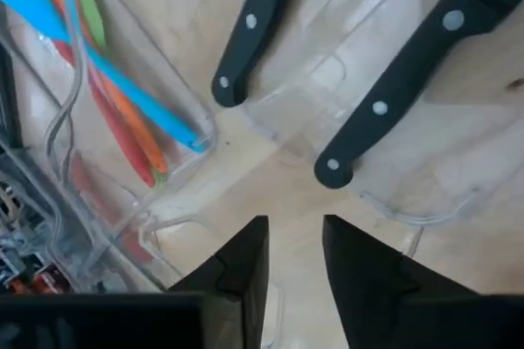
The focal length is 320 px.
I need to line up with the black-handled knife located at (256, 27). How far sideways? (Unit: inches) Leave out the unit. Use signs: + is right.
-0.6
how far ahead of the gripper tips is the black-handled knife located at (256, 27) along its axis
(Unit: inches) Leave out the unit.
2.7
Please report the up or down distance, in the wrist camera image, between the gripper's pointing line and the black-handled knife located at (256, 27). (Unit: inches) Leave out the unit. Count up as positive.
+2.7
